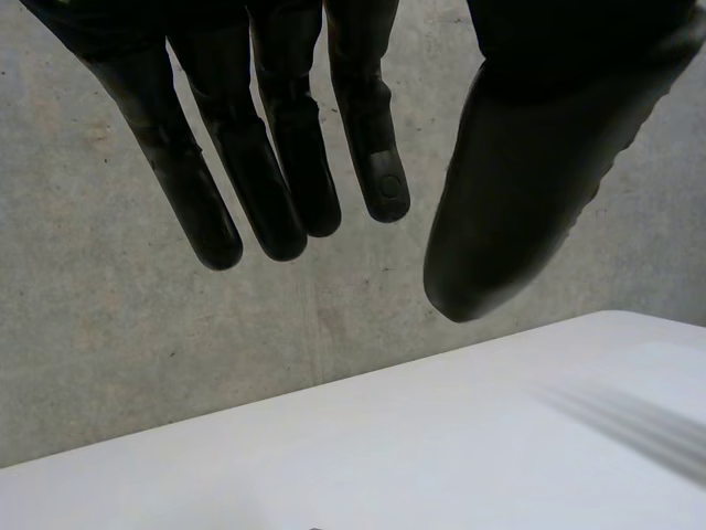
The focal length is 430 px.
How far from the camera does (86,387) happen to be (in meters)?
0.579

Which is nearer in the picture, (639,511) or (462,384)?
(639,511)

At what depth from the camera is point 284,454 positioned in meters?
0.503

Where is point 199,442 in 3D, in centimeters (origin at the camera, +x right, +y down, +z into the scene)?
(-20.1, 22.5, 55.8)

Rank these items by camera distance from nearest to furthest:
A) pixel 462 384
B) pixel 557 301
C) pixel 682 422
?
pixel 682 422 → pixel 462 384 → pixel 557 301

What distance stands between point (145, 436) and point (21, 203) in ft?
1.119

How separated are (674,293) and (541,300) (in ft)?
1.316

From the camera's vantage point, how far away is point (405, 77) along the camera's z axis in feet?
2.286

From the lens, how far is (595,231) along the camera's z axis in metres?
0.885

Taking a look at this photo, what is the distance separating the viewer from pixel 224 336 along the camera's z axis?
25.13 inches

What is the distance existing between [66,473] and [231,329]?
25.9cm

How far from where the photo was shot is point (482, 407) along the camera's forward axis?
1.828 ft

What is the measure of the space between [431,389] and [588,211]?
524 millimetres

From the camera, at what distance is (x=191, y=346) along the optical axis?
0.623 m

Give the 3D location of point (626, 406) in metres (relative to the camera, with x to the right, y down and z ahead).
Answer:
(0.327, 0.166, 0.516)

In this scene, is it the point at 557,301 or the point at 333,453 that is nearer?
the point at 333,453

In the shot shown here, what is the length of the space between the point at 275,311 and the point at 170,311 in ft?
0.487

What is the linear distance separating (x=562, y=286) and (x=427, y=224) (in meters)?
0.337

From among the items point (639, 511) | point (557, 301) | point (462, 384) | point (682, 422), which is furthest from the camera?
point (557, 301)

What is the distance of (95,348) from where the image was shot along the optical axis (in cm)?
57.8

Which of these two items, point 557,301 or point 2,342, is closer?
point 2,342

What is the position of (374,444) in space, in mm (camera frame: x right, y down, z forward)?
(24, 204, 501)

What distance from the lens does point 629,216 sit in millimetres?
917
